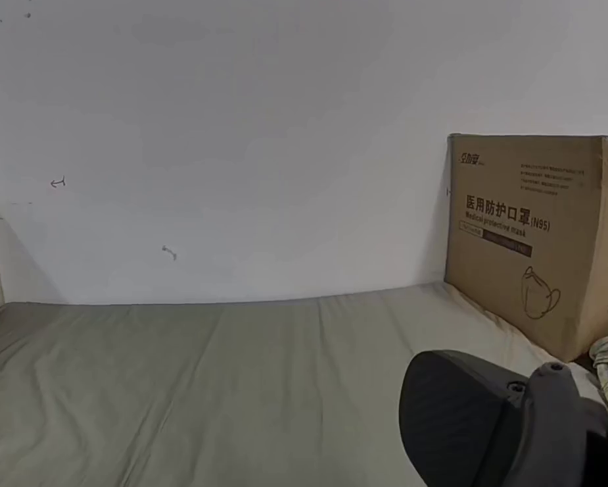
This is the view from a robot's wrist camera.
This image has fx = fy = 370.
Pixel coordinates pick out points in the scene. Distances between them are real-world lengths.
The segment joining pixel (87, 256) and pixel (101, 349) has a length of 35.1 centimetres.
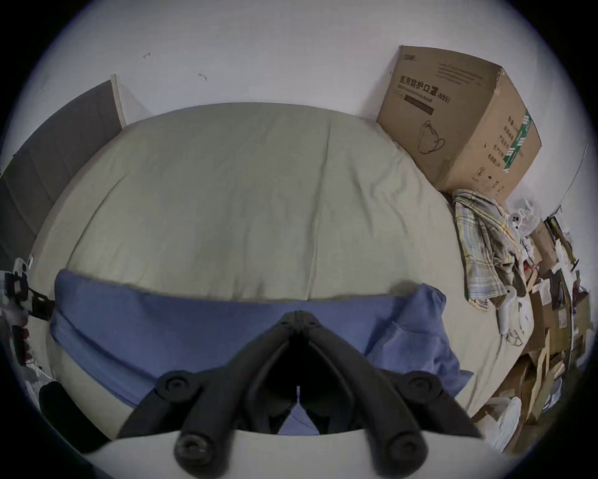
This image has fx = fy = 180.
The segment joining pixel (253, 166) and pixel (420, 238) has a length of 36.8 centimetres.
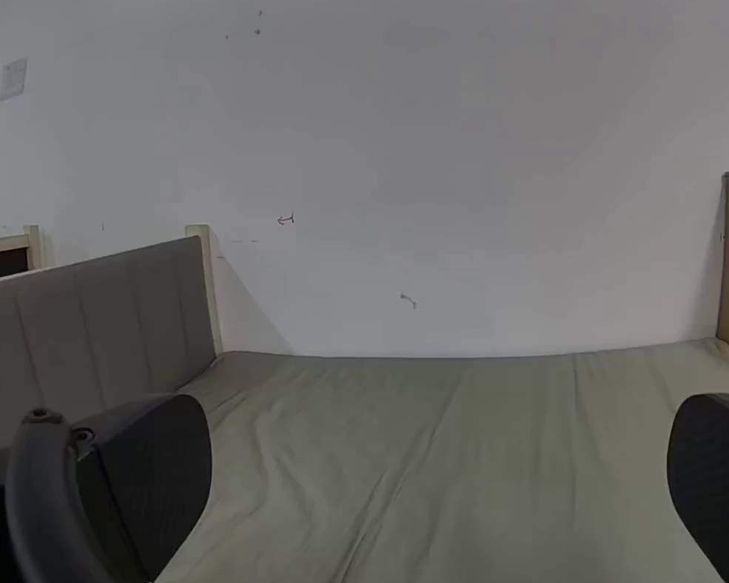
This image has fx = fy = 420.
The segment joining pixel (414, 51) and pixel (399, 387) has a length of 84.9 centimetres.
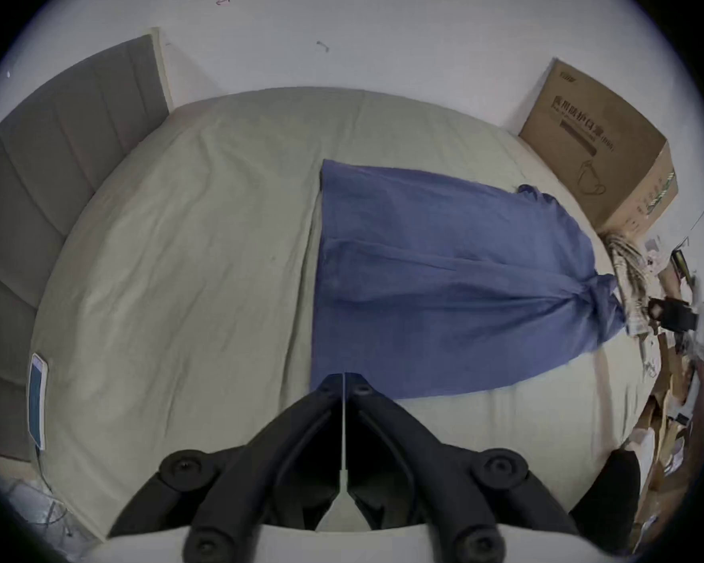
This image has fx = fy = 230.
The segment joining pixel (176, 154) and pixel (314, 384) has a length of 51.6 centimetres.
